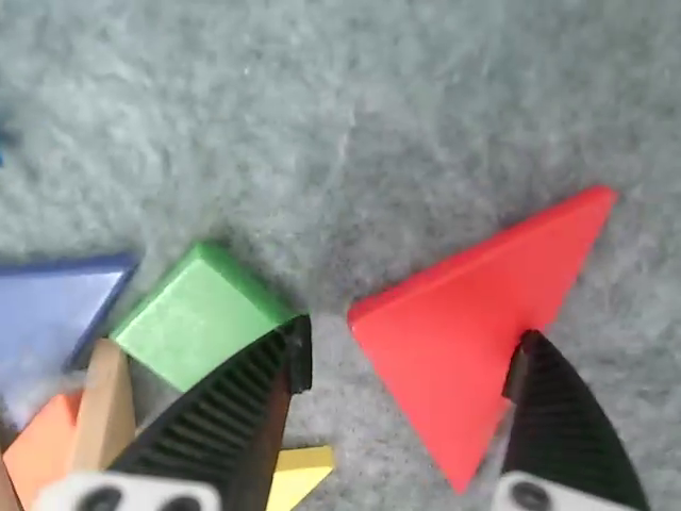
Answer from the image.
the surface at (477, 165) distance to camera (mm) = 112
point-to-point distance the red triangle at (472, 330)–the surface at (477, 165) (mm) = 39
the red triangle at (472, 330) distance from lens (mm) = 115
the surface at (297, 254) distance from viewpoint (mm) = 122
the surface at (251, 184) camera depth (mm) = 115
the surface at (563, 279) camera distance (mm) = 116
